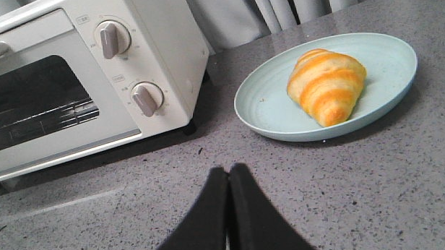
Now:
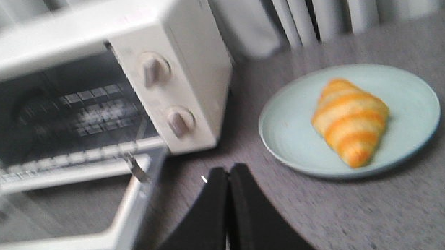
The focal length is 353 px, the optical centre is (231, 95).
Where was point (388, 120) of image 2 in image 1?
[366, 82]
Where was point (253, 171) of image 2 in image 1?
[228, 146]
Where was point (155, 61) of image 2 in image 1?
[113, 27]
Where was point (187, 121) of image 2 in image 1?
[155, 96]
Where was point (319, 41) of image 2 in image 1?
[299, 24]
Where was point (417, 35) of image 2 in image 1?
[396, 6]
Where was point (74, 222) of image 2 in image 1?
[39, 216]
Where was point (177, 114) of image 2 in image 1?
[143, 89]
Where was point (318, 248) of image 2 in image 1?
[294, 210]
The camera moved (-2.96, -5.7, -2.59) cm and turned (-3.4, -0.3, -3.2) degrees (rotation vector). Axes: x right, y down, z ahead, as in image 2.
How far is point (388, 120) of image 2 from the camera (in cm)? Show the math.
Same point in image 1: (366, 82)
Lens distortion: small
With the camera's turn undone = (366, 82) rotated by (3.4, 0.3, 3.2) degrees = (370, 69)
Disparity in y = 69 - 120 = -51 px
Pixels from centre = 69 - 95 = -26 px
Depth = (focal length * move down - pixels from centre * move ahead) / disparity = (353 * (-5.7) - (-26) * (-2.59)) / (-51) = (-2012.1 - 67.34) / (-51) = -2079.44 / (-51) = 40.8 cm
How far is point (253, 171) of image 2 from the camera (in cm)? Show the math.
Same point in image 1: (228, 146)
Lens distortion: small
With the camera's turn undone = (228, 146) rotated by (3.4, 0.3, 3.2) degrees = (228, 125)
Disparity in y = 125 - 171 = -46 px
Pixels from centre = 125 - 95 = 30 px
Depth = (focal length * move down - pixels from centre * move ahead) / disparity = (353 * (-5.7) - 30 * (-2.59)) / (-46) = (-2012.1 - (-77.7)) / (-46) = -1934.4 / (-46) = 42.1 cm
